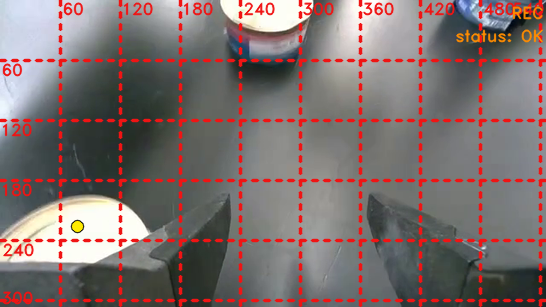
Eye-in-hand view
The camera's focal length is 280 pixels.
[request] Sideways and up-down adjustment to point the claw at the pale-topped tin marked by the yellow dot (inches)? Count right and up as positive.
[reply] -4.7, -1.3
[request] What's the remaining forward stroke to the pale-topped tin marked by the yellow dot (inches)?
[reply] 1.3
